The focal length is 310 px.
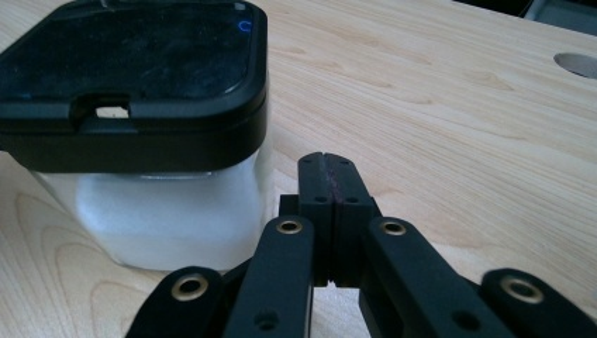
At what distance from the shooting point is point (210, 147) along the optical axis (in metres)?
0.077

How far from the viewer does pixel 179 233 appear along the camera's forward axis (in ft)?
0.358

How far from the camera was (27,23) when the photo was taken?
29.4 cm

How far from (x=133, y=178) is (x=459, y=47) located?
12.20 inches

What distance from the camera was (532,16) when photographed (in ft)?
3.964

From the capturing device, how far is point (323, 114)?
0.212 m

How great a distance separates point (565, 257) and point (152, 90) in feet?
0.613

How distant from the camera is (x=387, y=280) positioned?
0.061 meters

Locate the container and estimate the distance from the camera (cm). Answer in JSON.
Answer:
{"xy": [162, 207], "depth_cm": 10.3}

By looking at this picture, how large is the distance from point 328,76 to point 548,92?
0.176 meters

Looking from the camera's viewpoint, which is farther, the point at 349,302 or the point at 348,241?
the point at 349,302

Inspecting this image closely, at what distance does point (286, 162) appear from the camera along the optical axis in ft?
0.589

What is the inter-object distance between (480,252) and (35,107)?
17.3 centimetres

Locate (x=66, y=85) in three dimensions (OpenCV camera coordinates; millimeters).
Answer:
(-57, -21, 75)

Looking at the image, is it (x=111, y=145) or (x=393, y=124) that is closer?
(x=111, y=145)

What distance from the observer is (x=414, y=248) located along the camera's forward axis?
6.5 cm

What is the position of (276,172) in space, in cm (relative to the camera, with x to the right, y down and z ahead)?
(-1.2, 0.2, 17.4)

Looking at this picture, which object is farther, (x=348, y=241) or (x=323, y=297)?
(x=323, y=297)
